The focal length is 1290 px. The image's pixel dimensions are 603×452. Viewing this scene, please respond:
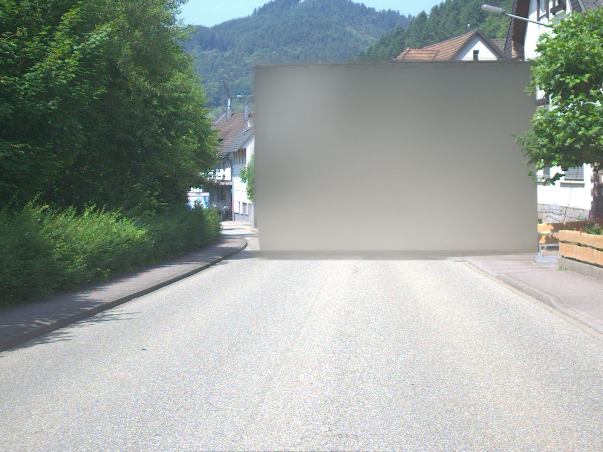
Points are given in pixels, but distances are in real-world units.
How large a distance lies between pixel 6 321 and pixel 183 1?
62.2 feet

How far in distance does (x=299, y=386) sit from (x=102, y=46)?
21159 millimetres

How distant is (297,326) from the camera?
54.9 feet

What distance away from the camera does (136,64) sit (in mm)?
34692

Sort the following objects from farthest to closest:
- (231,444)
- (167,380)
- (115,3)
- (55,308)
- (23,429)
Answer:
(115,3) → (55,308) → (167,380) → (23,429) → (231,444)

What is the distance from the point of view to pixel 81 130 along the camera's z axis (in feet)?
103

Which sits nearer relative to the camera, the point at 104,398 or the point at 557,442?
the point at 557,442

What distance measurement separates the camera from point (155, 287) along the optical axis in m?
25.7

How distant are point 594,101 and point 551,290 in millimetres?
14215

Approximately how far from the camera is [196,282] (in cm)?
2825

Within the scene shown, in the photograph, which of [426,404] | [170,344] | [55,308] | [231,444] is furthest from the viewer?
[55,308]

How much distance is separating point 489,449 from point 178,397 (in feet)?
10.5

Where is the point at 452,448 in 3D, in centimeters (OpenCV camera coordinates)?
(98, 144, 843)

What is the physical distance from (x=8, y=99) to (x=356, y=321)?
1396 centimetres

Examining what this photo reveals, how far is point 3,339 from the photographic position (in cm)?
1561

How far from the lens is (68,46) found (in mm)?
30831

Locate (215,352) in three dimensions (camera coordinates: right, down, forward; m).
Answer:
(-0.95, 1.37, 14.13)

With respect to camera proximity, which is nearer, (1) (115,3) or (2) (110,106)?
(1) (115,3)

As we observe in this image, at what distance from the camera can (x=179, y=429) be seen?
9.12m

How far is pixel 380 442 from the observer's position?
28.0 ft

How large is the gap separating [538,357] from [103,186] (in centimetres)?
2728

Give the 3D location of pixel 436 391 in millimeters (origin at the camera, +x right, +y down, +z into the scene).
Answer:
(1145, 1399, 11018)
